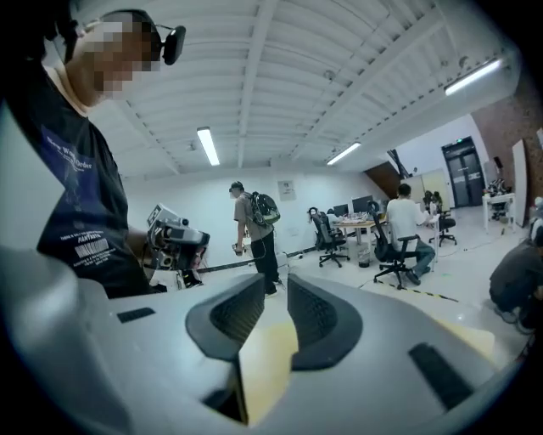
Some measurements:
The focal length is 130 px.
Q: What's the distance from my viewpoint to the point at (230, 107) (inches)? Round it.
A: 64 inches
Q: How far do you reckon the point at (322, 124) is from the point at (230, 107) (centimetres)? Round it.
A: 171 centimetres
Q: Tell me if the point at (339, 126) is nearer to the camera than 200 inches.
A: Yes
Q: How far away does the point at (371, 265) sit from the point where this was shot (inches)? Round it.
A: 74 inches
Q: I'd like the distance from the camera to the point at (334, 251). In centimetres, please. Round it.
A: 295 centimetres
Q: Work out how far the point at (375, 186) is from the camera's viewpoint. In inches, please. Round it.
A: 191 inches
